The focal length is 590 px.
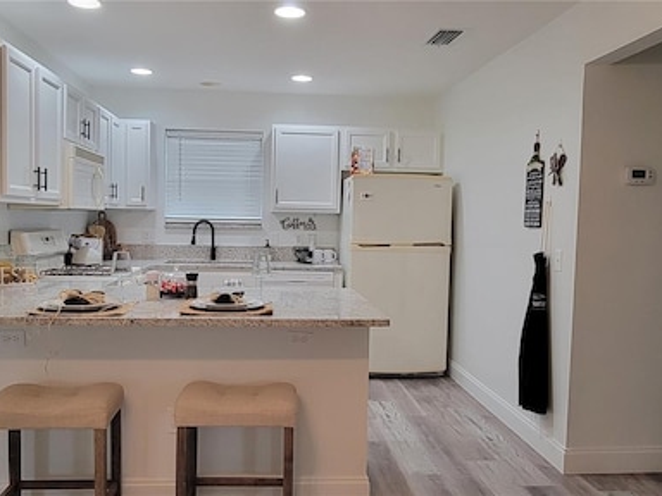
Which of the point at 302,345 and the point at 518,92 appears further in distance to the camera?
the point at 518,92

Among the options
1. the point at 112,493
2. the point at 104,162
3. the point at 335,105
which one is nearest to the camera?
the point at 112,493

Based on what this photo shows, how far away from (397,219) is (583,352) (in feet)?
6.68

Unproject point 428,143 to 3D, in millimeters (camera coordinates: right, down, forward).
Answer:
(870, -937, 5302)

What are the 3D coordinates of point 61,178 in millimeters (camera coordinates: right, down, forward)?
(-1624, -420, 3484)

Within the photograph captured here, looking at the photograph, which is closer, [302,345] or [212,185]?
[302,345]

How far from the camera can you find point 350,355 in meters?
2.64

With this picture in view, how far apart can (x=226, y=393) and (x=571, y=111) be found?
7.43 ft

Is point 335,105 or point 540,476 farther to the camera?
point 335,105

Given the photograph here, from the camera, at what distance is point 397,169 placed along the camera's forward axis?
209 inches

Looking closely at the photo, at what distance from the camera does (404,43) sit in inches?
148

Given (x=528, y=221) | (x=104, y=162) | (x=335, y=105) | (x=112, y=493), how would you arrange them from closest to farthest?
(x=112, y=493) → (x=528, y=221) → (x=104, y=162) → (x=335, y=105)

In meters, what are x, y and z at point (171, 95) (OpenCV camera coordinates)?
(-1.47, -1.40, 5.34)

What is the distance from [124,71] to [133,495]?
3290mm

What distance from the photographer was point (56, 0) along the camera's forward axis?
10.0 feet

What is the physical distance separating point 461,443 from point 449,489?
0.65m

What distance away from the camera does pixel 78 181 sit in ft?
12.2

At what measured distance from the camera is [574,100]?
3.09 metres

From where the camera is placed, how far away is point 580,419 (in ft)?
10.3

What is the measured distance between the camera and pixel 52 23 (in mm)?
3407

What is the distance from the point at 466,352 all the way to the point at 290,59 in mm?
2594

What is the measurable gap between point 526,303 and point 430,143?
2156 millimetres

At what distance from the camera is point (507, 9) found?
3139mm
